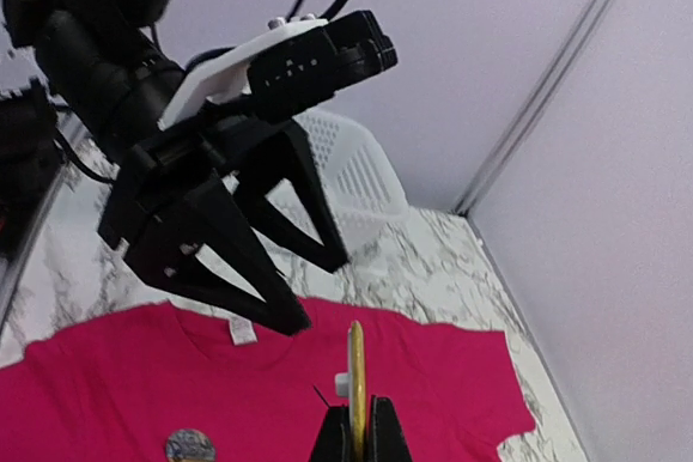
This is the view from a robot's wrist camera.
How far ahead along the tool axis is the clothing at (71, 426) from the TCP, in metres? ~0.094 m
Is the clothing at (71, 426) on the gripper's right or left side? left
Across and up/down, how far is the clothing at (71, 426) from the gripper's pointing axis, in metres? 0.222 m left, then 0.179 m down
